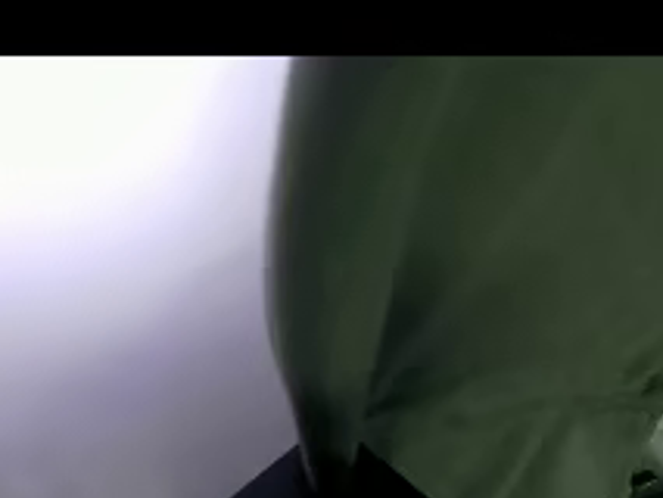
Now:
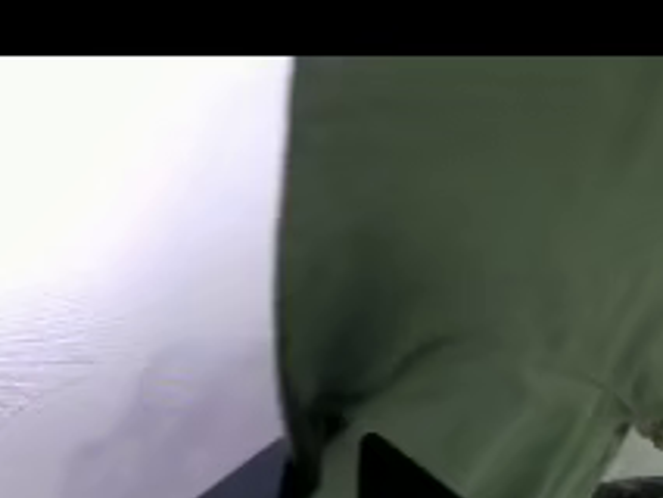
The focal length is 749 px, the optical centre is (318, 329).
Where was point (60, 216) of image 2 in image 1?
out of view
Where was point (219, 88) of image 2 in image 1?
out of view
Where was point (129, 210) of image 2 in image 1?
out of view
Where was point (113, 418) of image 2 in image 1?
out of view
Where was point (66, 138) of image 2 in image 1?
out of view
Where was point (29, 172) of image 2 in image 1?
out of view
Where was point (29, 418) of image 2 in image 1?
out of view
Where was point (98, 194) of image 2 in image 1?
out of view
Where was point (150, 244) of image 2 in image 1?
out of view
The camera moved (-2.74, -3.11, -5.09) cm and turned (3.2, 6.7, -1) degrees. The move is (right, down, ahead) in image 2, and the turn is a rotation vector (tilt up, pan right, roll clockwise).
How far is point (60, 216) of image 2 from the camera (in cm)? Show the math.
Same point in image 1: out of view, so can't triangulate
Depth by eye ≈ 12.0 cm
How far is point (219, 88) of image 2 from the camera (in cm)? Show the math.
Same point in image 1: out of view, so can't triangulate
Depth by eye ≈ 12.4 cm
